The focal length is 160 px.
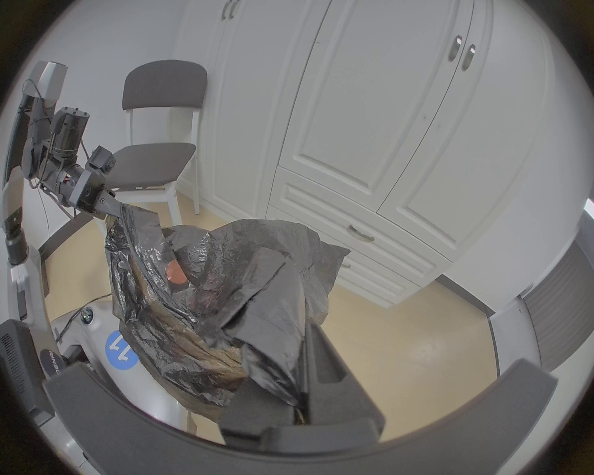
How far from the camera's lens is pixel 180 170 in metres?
0.414

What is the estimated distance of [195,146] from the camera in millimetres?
583

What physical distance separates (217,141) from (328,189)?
53.1cm

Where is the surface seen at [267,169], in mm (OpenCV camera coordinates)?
(-114, -270, 594)

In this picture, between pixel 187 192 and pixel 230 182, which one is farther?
pixel 187 192

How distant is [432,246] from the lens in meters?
0.489

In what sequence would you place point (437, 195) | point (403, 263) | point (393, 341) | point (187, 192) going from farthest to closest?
point (187, 192)
point (393, 341)
point (403, 263)
point (437, 195)

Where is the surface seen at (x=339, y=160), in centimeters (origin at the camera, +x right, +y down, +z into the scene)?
(13.7, -24.8, 47.8)

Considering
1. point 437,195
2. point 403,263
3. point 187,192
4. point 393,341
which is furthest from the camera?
point 187,192

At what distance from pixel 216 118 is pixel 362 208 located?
698mm

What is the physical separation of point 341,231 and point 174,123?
1.039 m

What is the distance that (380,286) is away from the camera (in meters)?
0.699

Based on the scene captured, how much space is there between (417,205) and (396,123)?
10.36 inches

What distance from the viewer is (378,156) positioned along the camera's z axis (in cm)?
42.1

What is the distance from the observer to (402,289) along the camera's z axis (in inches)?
25.67

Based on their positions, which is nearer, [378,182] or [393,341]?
[378,182]

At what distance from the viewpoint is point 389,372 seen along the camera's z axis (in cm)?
53.3

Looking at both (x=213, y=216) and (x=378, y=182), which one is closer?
(x=378, y=182)

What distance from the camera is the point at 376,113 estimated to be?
1.157 feet

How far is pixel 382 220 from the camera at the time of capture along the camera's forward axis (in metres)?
0.527

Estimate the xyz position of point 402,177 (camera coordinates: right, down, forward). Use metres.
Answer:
(0.328, -0.185, 0.423)

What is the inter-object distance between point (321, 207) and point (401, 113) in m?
0.410

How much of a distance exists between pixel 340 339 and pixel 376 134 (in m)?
0.774
